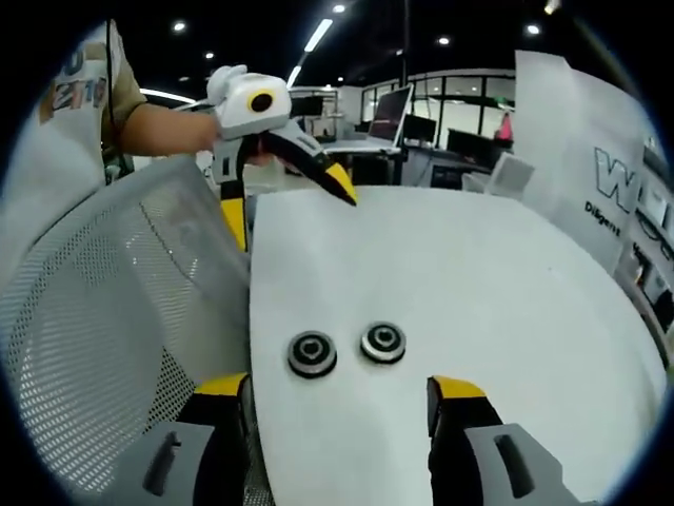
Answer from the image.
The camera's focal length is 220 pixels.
<question>Seen from the camera, which is farther off, the surface at column 333, row 120 or the surface at column 470, row 397?</question>
<answer>The surface at column 333, row 120 is farther.</answer>
<question>From the camera's point of view, is the surface at column 300, row 339 or the surface at column 264, row 435 farther away?</question>
<answer>That's the surface at column 300, row 339.</answer>
<question>What is the distance between the camera and the surface at column 312, row 89?</question>
<answer>Maybe 366.2 cm.</answer>
